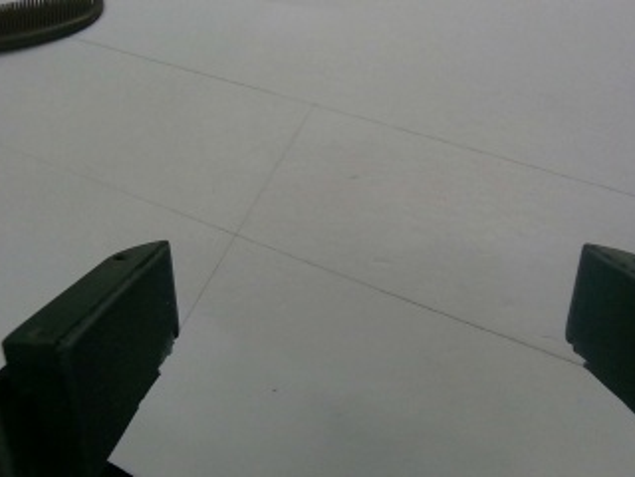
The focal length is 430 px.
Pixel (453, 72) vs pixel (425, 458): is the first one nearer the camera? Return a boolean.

false

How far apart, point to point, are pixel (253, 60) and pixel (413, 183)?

approximately 0.135 meters

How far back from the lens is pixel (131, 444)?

approximately 0.175 meters

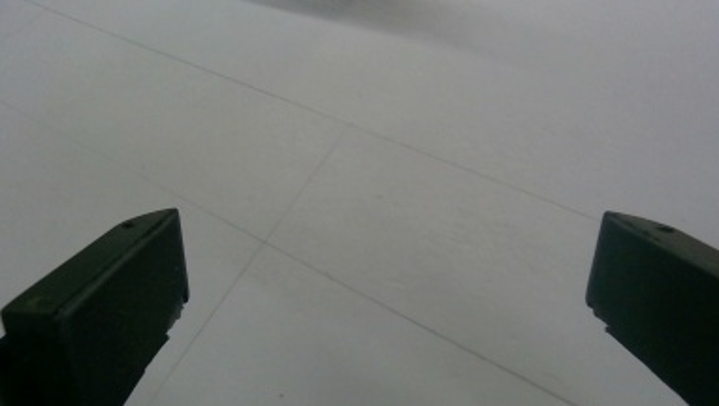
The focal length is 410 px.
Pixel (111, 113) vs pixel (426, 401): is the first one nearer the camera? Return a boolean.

false

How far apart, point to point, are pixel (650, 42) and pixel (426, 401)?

approximately 0.280 meters

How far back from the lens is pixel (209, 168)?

approximately 0.246 meters

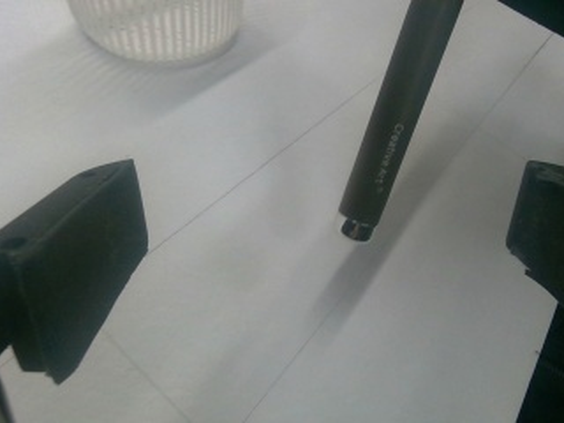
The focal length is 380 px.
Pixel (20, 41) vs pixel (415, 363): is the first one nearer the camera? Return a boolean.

false

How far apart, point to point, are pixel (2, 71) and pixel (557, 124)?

approximately 0.446 meters

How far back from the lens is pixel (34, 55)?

approximately 0.268 meters

